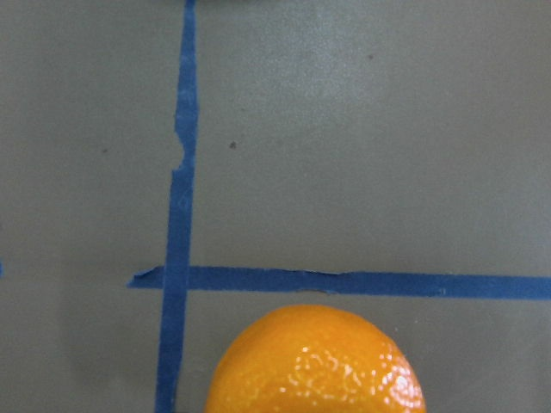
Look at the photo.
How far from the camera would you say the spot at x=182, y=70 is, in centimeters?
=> 17.3 centimeters.
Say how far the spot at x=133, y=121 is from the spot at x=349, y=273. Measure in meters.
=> 0.112 meters.
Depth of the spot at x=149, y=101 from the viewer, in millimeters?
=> 171 millimeters.
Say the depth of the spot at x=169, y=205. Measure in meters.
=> 0.166 meters.
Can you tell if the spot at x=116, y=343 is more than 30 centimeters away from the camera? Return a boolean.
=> False
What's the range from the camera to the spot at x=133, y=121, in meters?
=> 0.169 meters.
